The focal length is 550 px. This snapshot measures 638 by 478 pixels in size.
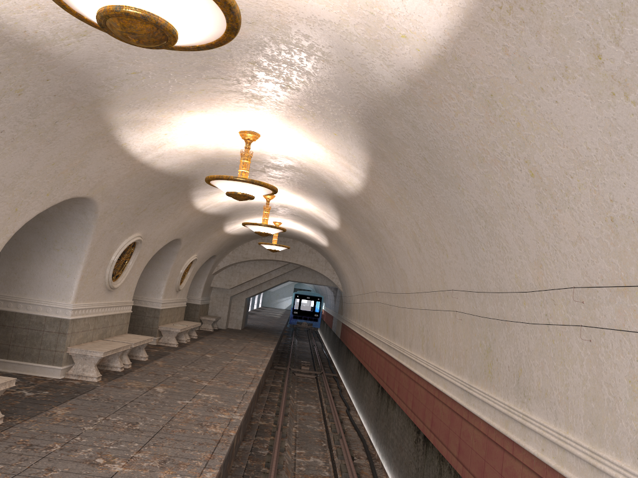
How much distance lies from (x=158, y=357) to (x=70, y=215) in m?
5.16

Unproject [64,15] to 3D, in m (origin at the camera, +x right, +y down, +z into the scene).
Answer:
(-1.94, -1.71, 4.22)

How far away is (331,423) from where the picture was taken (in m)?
12.7

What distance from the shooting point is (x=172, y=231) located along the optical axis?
1280cm

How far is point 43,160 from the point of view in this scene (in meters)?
6.24

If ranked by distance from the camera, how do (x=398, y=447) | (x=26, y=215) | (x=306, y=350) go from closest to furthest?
1. (x=26, y=215)
2. (x=398, y=447)
3. (x=306, y=350)

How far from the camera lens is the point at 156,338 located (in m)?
15.0

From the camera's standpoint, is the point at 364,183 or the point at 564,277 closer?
the point at 564,277

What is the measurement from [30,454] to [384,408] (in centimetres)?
702

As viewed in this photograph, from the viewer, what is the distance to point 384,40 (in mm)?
3805

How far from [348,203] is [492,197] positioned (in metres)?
5.38

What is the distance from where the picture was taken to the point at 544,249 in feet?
12.2

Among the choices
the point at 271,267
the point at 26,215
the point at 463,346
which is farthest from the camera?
the point at 271,267

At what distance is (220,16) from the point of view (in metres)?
2.79

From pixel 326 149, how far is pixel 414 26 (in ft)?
12.7

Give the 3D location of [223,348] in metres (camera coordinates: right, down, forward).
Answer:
(-2.83, 3.24, 16.35)

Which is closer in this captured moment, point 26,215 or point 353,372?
point 26,215

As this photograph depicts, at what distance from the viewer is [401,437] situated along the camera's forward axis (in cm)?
907

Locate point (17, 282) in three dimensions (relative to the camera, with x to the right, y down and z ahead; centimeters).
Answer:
(-501, 72, 918)

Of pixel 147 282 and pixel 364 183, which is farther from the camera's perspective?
pixel 147 282

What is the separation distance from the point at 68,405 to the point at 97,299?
10.3 feet

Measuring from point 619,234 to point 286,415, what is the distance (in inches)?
448

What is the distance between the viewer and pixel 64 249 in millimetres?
9117
